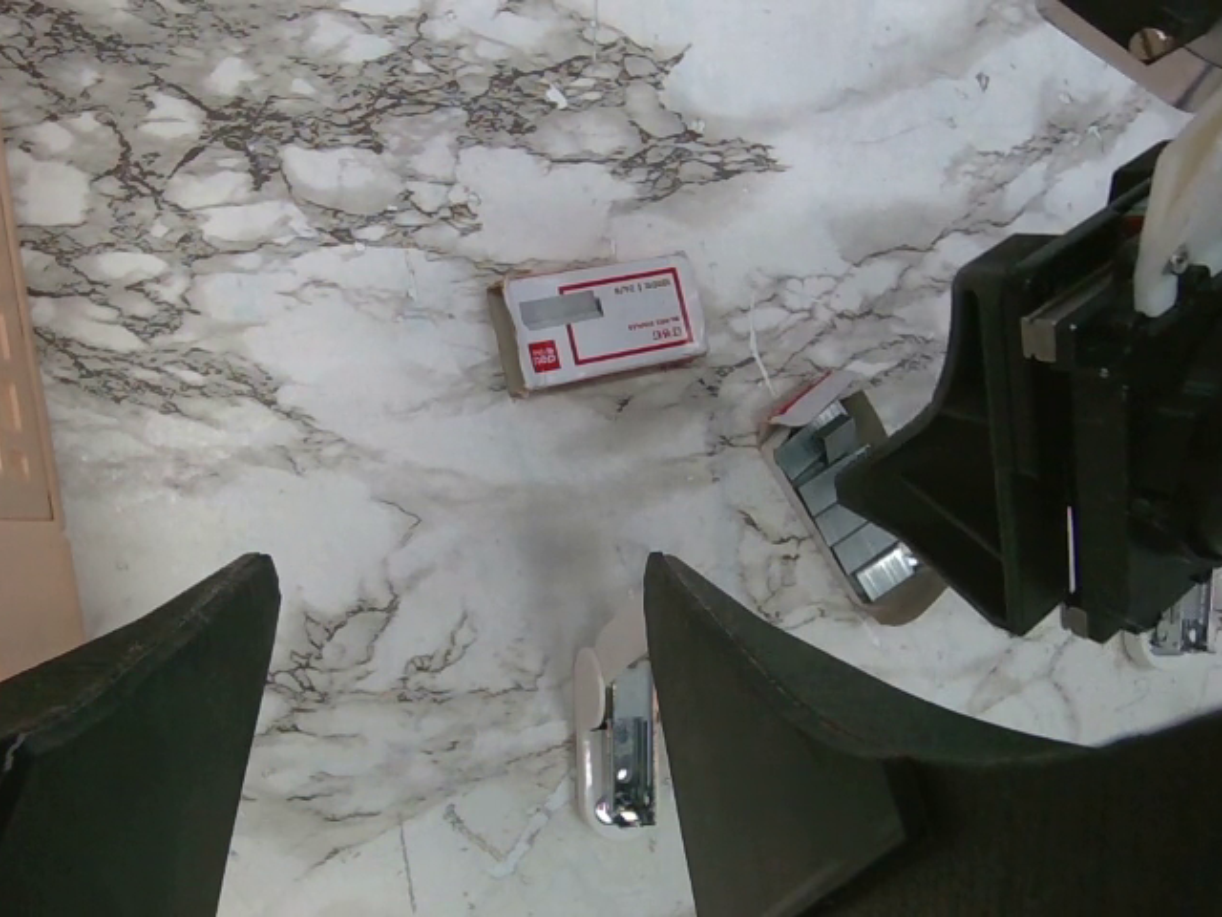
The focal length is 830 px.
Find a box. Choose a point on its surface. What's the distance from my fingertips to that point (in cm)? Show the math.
Where the fingertips would meet: pixel (457, 573), depth ≈ 14.9 cm
Box: pixel (606, 319), depth ≈ 27.8 cm
Ahead = object depth - fingertip depth = 27.8 - 14.9 = 12.9 cm
Right of the fingertips ≈ 4.3 cm
Down from the fingertips ≈ -6.9 cm
Total distance = √(ahead² + right² + down²) = √(12.9² + 4.3² + (-6.9)²) = 15.2 cm
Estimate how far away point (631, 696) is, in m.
0.267
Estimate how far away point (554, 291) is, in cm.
27.5
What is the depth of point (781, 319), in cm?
31.0
